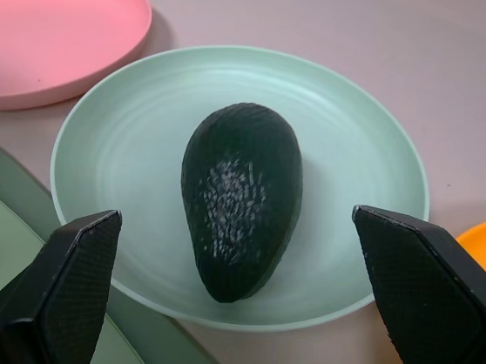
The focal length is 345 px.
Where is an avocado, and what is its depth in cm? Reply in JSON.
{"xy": [241, 197], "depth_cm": 14.0}
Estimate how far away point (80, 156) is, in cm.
18.5
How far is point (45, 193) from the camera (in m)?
0.190
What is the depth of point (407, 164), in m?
0.188
